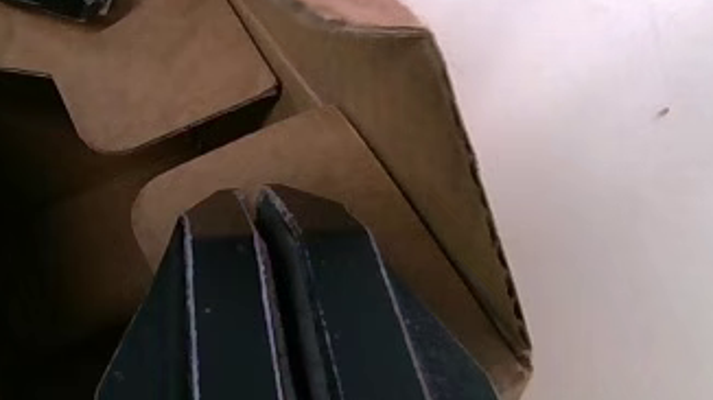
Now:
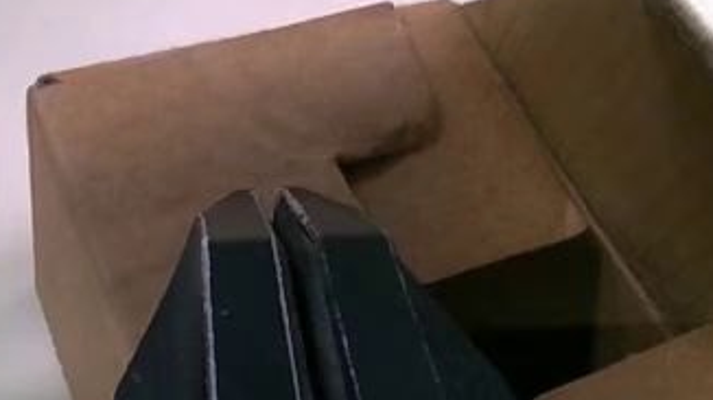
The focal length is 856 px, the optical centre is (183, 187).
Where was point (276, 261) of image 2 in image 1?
on the gripper
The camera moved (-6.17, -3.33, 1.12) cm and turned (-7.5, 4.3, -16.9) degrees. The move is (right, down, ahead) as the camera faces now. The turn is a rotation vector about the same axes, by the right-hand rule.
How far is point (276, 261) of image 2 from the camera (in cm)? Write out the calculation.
Same point in image 1: it moves with the camera, so can't triangulate
Depth by eye ≈ 8.1 cm
